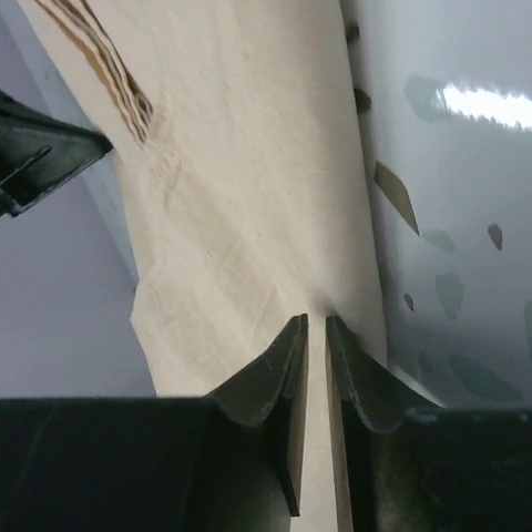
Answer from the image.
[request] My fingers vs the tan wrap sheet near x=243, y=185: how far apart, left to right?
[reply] Left: 2.5 centimetres
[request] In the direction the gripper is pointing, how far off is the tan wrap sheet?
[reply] 3.6 centimetres
